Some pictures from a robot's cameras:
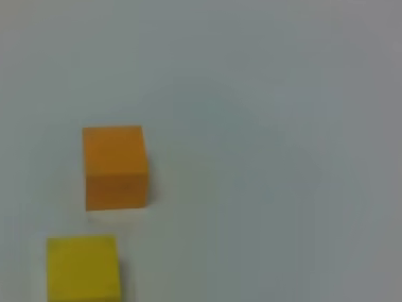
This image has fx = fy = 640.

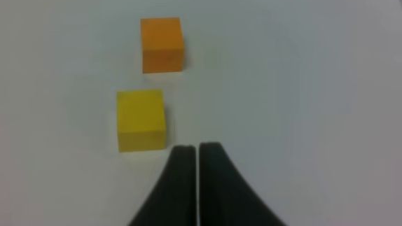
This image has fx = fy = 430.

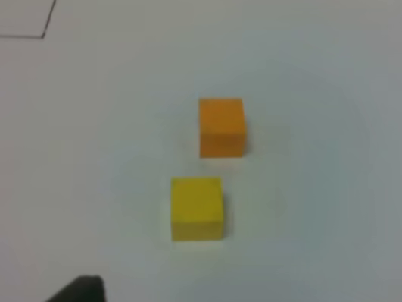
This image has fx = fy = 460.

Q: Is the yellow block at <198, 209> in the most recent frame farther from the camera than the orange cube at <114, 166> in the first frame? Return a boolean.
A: False
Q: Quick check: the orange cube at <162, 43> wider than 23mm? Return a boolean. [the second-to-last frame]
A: True
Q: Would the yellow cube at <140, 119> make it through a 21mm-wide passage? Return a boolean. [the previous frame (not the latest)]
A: False
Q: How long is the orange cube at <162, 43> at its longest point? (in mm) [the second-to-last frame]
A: 57mm
